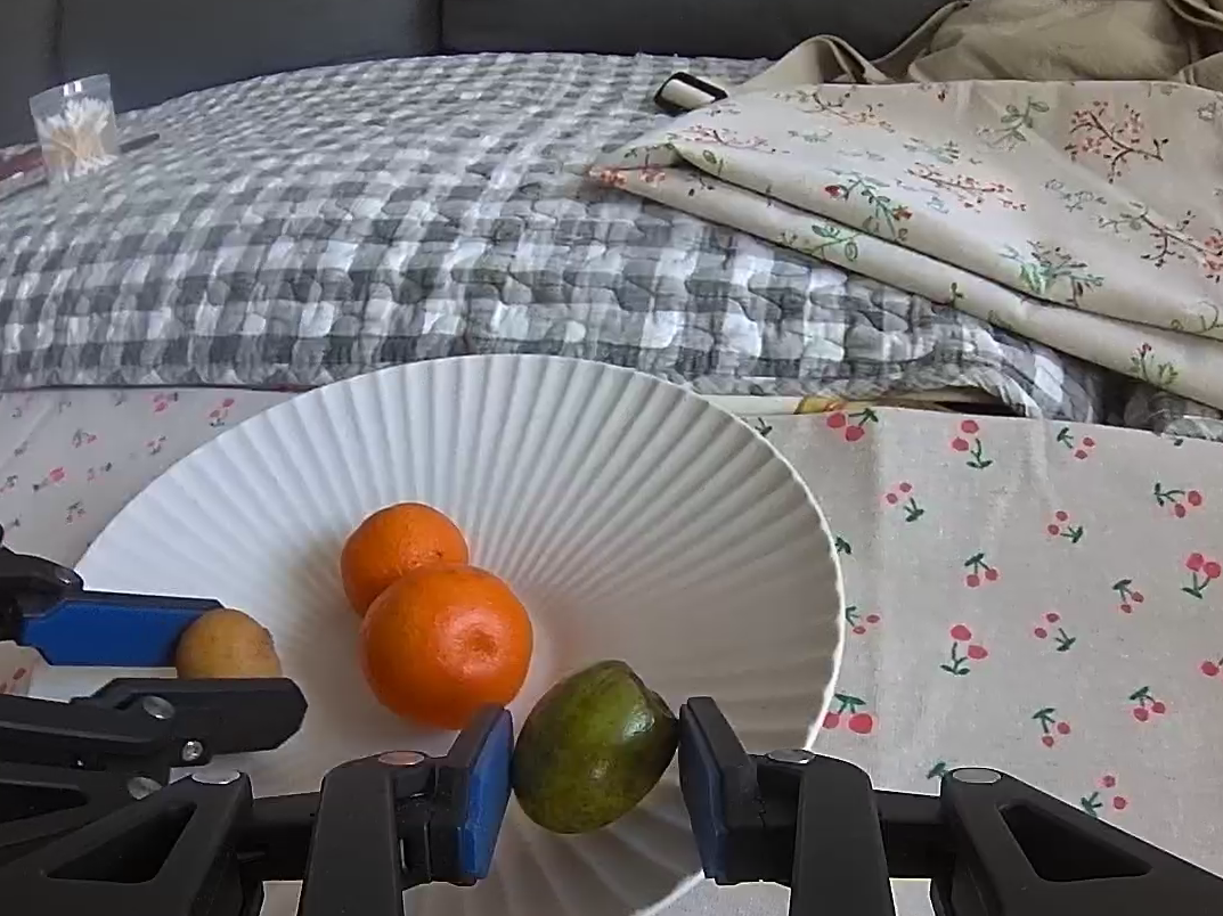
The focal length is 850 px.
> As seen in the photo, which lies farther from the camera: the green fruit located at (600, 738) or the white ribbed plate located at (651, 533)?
white ribbed plate
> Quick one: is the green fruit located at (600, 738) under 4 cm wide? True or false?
true
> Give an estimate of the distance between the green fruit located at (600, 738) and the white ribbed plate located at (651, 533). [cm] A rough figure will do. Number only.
11
